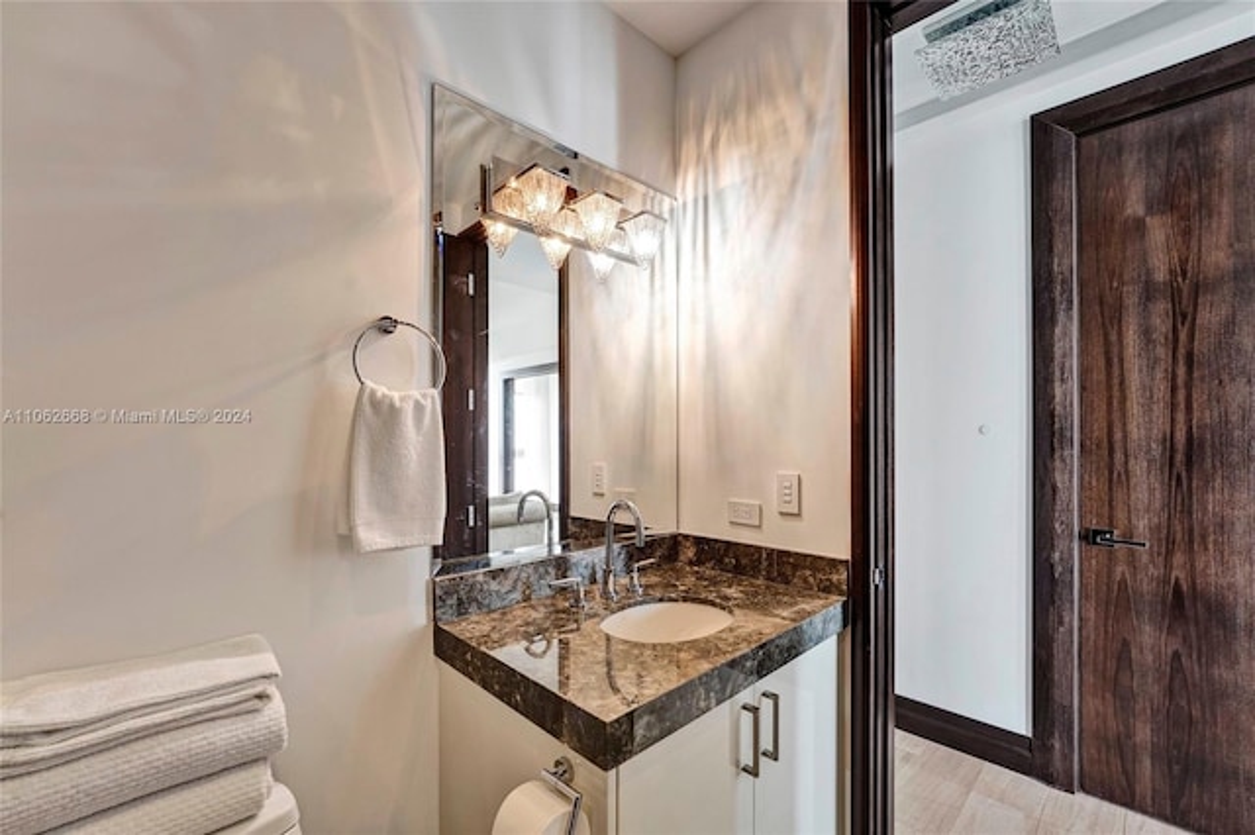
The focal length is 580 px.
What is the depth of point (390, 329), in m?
1.253
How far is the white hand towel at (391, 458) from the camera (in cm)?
119.3
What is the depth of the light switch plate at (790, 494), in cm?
168.0
